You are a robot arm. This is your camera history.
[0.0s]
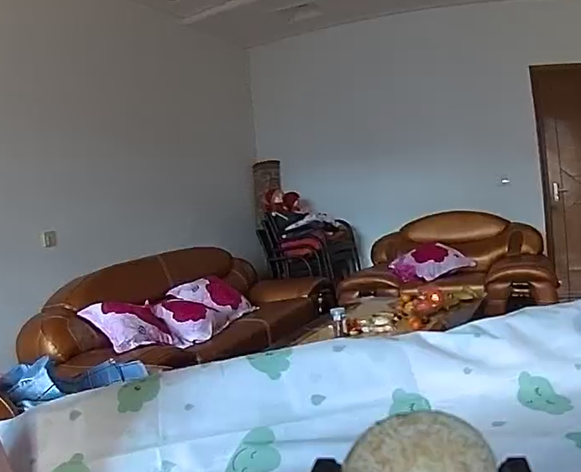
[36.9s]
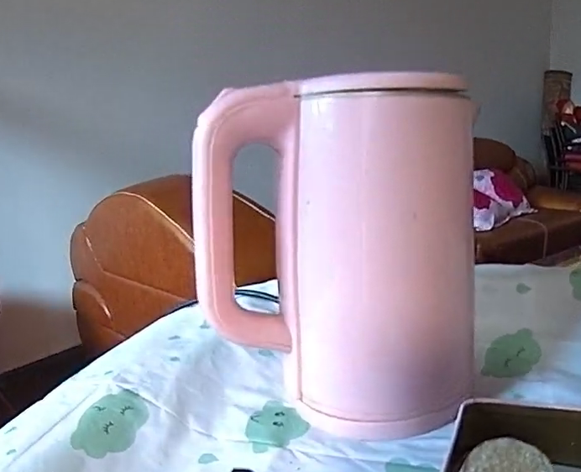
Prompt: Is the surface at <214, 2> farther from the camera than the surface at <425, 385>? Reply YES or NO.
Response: YES

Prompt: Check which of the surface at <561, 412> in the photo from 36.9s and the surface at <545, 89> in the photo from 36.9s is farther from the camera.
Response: The surface at <545, 89> in the photo from 36.9s

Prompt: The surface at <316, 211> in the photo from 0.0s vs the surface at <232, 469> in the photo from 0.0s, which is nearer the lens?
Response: The surface at <232, 469> in the photo from 0.0s

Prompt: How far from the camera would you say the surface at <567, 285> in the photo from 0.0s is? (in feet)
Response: 12.9 ft

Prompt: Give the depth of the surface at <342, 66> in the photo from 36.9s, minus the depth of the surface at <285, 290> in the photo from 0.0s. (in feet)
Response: -2.4 ft

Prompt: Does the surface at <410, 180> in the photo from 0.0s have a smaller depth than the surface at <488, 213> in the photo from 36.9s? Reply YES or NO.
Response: NO

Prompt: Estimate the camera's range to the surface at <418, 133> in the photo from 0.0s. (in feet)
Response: 14.5 ft

